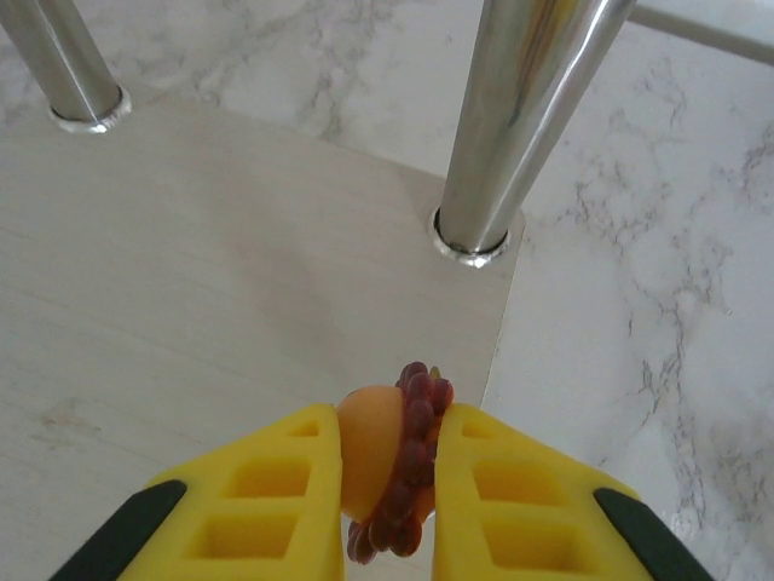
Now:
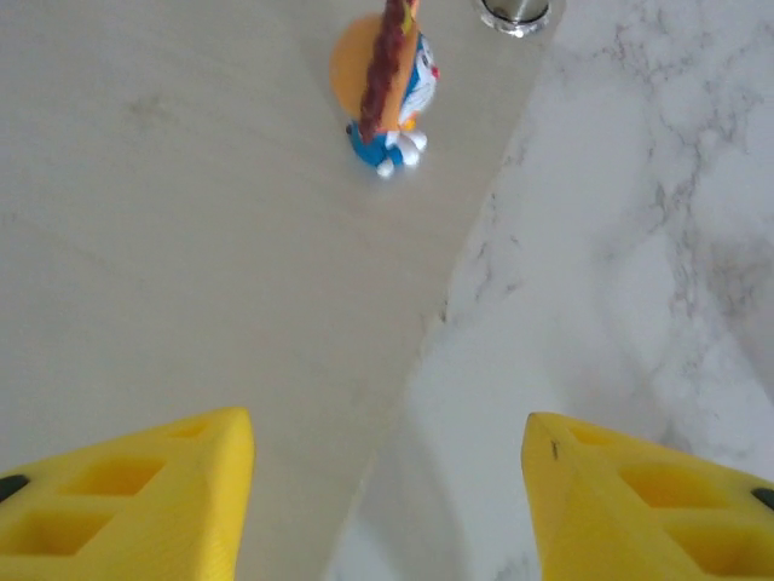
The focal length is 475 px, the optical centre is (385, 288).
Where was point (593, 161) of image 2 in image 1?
[572, 343]
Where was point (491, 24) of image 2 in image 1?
[448, 253]
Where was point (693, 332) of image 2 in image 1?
[709, 548]
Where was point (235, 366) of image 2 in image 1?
out of view
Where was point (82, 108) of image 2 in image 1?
out of view
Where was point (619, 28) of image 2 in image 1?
[579, 186]
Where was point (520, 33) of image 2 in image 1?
[481, 261]
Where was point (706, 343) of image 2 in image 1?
[727, 562]
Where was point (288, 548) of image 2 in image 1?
out of view
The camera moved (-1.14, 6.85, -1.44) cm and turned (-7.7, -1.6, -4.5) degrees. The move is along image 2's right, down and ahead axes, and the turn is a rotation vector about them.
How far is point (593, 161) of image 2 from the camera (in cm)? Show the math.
In image 1: (572, 343)
Lens distortion: small
Corrected for the turn = (572, 343) rotated by (7.7, 1.6, 4.5) degrees = (583, 294)
Parallax in y = 294 - 161 = 133 px
Pixels from centre = 294 - 288 = 6 px
Depth = (focal length × move down - pixels from centre × move ahead) / parallax = (475 × 6.85 - 6 × (-1.44)) / 133 = (3253.75 - (-8.64)) / 133 = 3262.39 / 133 = 24.5 cm
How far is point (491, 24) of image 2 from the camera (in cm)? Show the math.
In image 1: (448, 253)
Lens distortion: small
Corrected for the turn = (448, 253) rotated by (7.7, 1.6, 4.5) degrees = (468, 193)
Parallax in y = 193 - 24 = 169 px
Pixels from centre = 193 - 288 = -95 px
Depth = (focal length × move down - pixels from centre × move ahead) / parallax = (475 × 6.85 - (-95) × (-1.44)) / 169 = (3253.75 - 136.8) / 169 = 3116.95 / 169 = 18.4 cm
